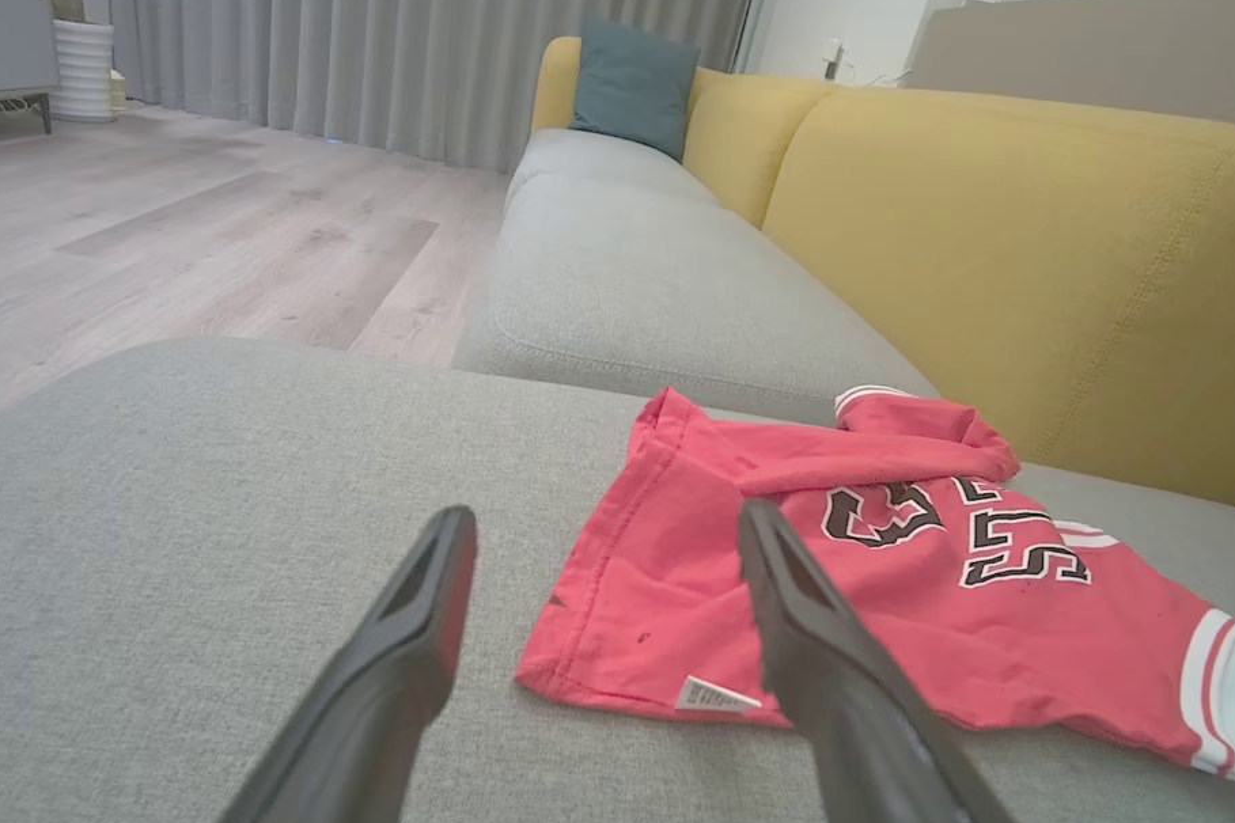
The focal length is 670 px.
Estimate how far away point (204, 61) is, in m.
3.164
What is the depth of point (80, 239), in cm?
152.0
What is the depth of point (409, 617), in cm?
8.3
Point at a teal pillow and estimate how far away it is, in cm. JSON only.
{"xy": [636, 65], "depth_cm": 249.6}
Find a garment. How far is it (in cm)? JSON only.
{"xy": [1034, 629], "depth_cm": 31.0}
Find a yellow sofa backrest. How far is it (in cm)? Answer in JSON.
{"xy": [1120, 265], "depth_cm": 62.6}
